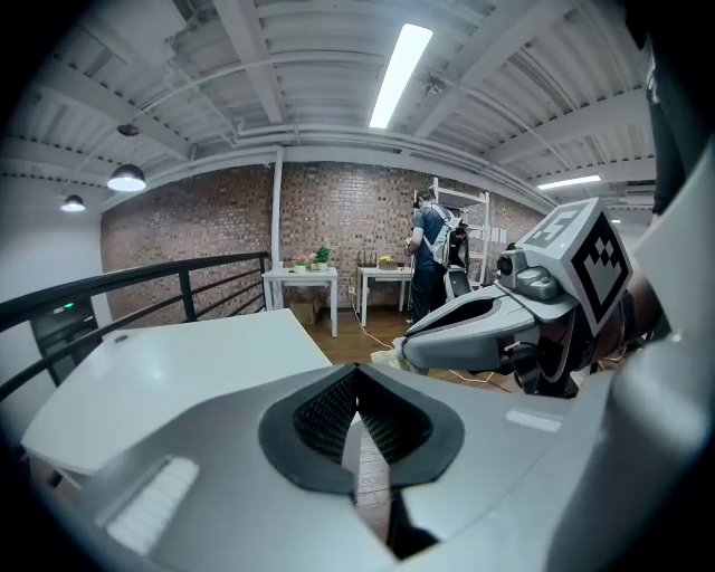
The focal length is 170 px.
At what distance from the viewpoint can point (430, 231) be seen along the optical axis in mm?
1363

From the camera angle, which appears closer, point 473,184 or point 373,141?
point 373,141

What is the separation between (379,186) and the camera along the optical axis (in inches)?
94.77

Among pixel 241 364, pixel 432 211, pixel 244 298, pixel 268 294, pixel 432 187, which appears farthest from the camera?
pixel 244 298

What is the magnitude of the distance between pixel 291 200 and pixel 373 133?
1.485 m

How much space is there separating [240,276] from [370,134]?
2464 mm

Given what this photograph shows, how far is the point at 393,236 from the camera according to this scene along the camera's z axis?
8.537 feet

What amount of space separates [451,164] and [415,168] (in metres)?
0.807

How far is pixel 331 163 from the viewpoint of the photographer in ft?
7.314

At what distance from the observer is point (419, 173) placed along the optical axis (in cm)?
245.9

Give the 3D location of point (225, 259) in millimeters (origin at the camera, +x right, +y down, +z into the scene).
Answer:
(-1214, -229, 1301)

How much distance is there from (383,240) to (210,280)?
9.513ft

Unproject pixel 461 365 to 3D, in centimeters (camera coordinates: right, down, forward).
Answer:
(7.1, 5.6, 9.9)

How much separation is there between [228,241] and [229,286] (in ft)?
2.325

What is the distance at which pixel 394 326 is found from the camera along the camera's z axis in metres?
2.221

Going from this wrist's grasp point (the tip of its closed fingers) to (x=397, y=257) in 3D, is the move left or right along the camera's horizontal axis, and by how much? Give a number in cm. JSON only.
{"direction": "right", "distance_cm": 62.2}

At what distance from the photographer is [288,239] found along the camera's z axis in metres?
2.354

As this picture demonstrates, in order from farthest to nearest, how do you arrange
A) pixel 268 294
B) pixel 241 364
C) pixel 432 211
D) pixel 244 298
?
pixel 244 298
pixel 268 294
pixel 432 211
pixel 241 364

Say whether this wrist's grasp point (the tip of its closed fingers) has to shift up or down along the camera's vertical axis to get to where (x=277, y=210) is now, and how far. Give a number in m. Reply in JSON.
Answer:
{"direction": "up", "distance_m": 1.096}

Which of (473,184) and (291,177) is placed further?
(473,184)

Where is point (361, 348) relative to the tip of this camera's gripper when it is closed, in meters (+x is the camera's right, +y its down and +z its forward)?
(0.026, 0.632, 1.652)

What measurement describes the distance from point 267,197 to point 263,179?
306mm

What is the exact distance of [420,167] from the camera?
2425mm

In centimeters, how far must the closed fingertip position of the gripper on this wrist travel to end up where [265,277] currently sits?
180.8

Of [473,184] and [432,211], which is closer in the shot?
[432,211]

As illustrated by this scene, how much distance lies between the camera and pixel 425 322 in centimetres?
13.8

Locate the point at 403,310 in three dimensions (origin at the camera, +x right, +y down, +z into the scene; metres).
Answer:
(0.764, 0.424, 2.760)
